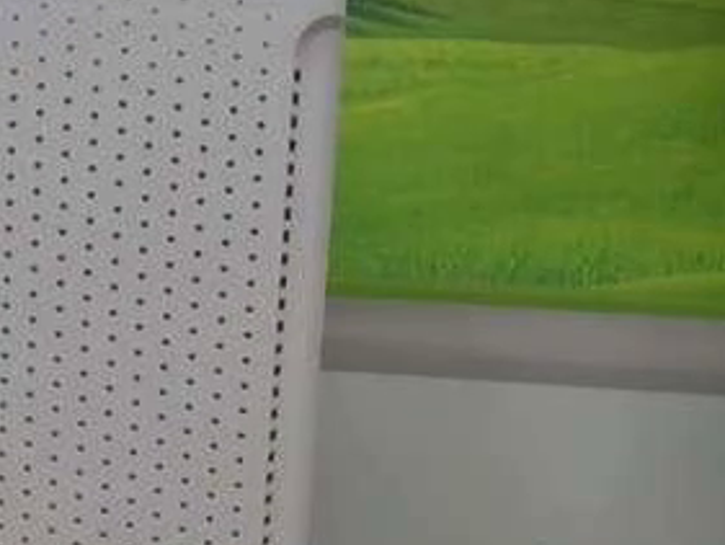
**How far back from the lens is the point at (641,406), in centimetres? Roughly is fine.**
~117 cm.

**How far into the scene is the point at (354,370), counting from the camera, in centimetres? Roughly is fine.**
~116 cm.

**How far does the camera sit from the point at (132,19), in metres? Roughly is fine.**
~0.61 m.

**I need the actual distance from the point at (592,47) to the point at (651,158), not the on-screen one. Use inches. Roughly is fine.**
~5 in.

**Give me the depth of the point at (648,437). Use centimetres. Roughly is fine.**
~118 cm.

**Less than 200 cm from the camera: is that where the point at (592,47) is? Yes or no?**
Yes.

